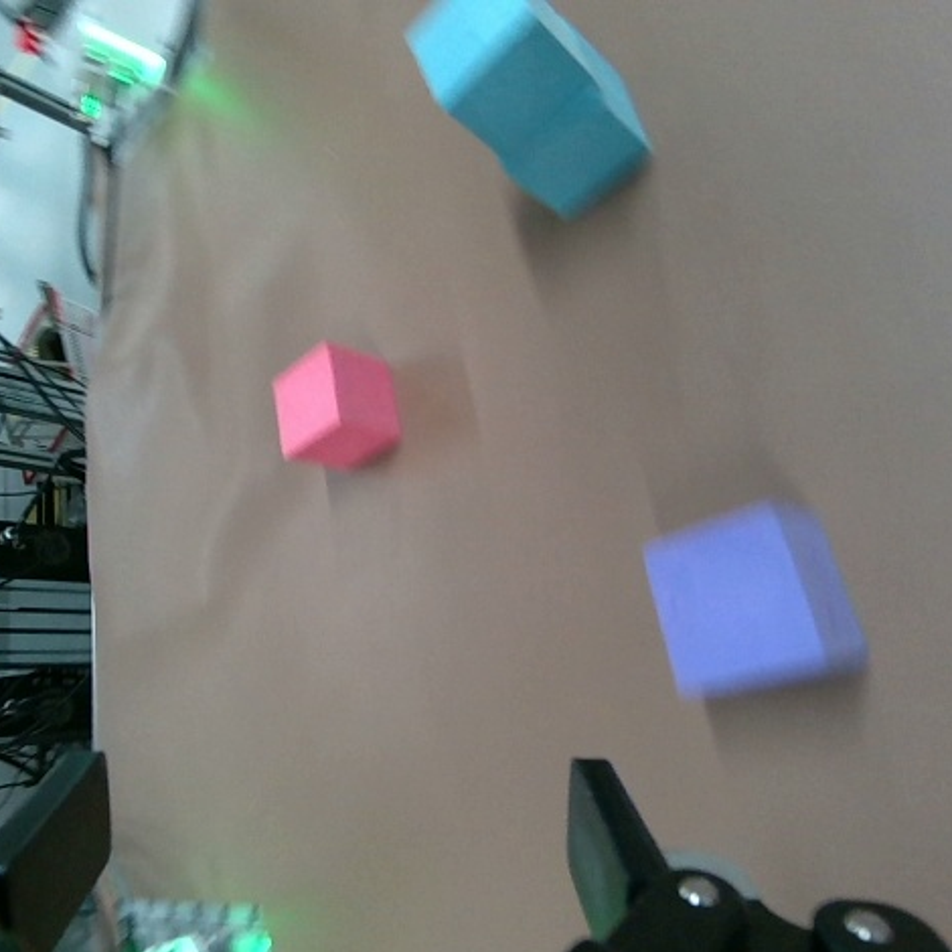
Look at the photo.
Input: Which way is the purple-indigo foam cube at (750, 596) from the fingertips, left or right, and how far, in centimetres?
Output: right: 14.7 centimetres
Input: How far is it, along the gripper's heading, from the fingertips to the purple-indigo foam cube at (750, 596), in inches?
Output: roughly 5.3 inches
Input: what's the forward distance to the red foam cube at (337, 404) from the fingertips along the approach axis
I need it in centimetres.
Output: roughly 34.3 centimetres
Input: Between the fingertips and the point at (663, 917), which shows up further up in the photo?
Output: the fingertips
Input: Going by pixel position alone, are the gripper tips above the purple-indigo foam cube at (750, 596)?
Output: no
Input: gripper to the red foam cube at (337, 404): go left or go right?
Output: left
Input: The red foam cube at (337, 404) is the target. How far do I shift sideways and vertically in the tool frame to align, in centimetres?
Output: left: 2.4 centimetres, then up: 7.4 centimetres
